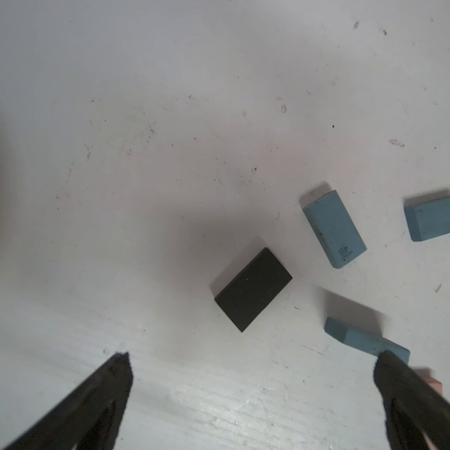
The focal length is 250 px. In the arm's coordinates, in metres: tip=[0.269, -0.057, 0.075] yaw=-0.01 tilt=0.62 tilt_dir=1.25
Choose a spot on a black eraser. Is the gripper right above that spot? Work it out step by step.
Black eraser: pixel (260, 282)
Where the gripper would land: (229, 321)
Gap right in the image ≈ 0.019 m
Gap up in the image ≈ 0.021 m
Image right, in the arm's axes = (cos(yaw), sin(yaw)) = (cos(-0.01), sin(-0.01)) = (1.000, -0.010)
Image up, in the arm's axes = (-sin(yaw), cos(yaw)) = (0.010, 1.000)
Move = gap right × image right + gap up × image up = 0.019 × (1.000, -0.010) + 0.021 × (0.010, 1.000) = (0.019, 0.021) m
Goal = tip + move = (0.269, -0.057) + (0.019, 0.021) = (0.288, -0.036) m
Length of the move = √(0.019² + 0.021²) = 0.028 m
Lined up (within 0.02 m)? 0.028 ≥ 0.02, so no
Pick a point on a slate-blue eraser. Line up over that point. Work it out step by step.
Slate-blue eraser: pixel (365, 341)
Where the gripper would land: (229, 321)
Gap right in the image ≈ 0.078 m
Gap up in the image ≈ -0.010 m
Image right, in the arm's axes = (cos(yaw), sin(yaw)) = (cos(-0.01), sin(-0.01)) = (1.000, -0.010)
Image up, in the arm's axes = (-sin(yaw), cos(yaw)) = (0.010, 1.000)
Move = gap right × image right + gap up × image up = 0.078 × (1.000, -0.010) + (-0.010) × (0.010, 1.000) = (0.078, -0.011) m
Goal = tip + move = (0.269, -0.057) + (0.078, -0.011) = (0.347, -0.068) m
Length of the move = √(0.078² + (-0.011)²) = 0.079 m
Lined up before the move (within 0.02 m)? 0.079 ≥ 0.02, so no
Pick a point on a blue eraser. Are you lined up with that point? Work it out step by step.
Blue eraser: pixel (335, 230)
Where the gripper would land: (229, 321)
Gap right in the image ≈ 0.069 m
Gap up in the image ≈ 0.052 m
Image right, in the arm's axes = (cos(yaw), sin(yaw)) = (cos(-0.01), sin(-0.01)) = (1.000, -0.010)
Image up, in the arm's axes = (-sin(yaw), cos(yaw)) = (0.010, 1.000)
Move = gap right × image right + gap up × image up = 0.069 × (1.000, -0.010) + 0.052 × (0.010, 1.000) = (0.070, 0.051) m
Goal = tip + move = (0.269, -0.057) + (0.070, 0.051) = (0.339, -0.006) m
Length of the move = √(0.070² + 0.051²) = 0.087 m
Lined up (within 0.02 m)? 0.087 ≥ 0.02, so no
